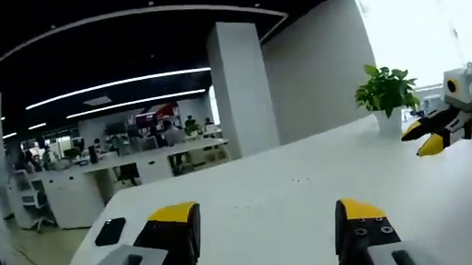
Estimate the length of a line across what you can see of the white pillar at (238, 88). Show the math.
True size ≈ 78.8 cm
Edges: (214, 93), (268, 82)
Size in pixels = √((268 − 214)² + (93 − 82)²) = 55 px
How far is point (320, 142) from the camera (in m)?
1.05
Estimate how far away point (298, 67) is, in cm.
281.2
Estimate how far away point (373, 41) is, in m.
1.80
